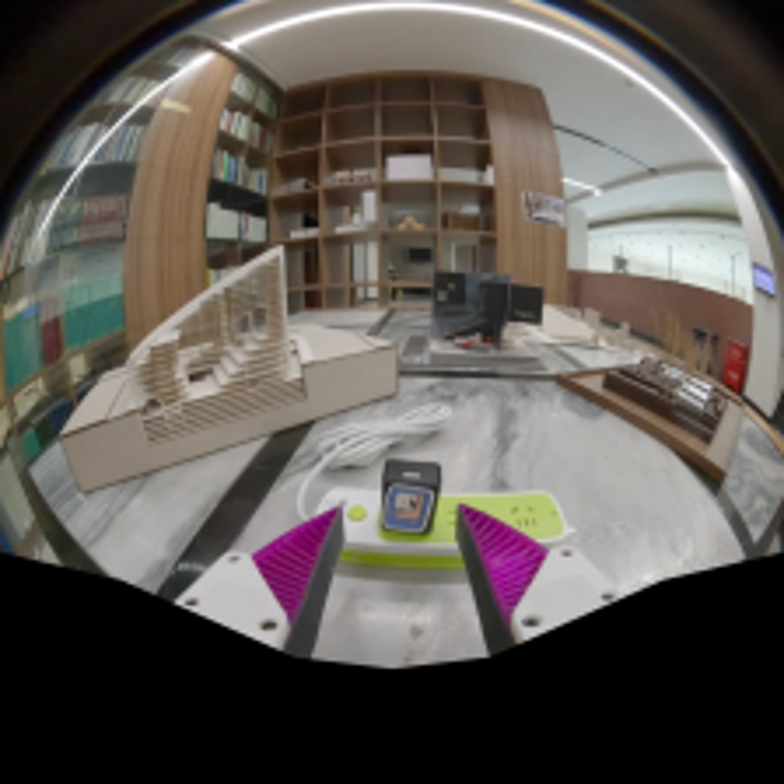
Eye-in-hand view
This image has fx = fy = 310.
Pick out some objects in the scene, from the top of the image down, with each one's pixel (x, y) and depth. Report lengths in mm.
- black computer monitor: [526, 302]; 683 mm
- black computer monitor: [456, 302]; 850 mm
- white architectural model: [225, 369]; 366 mm
- white power cable: [344, 446]; 314 mm
- green white power strip: [537, 516]; 208 mm

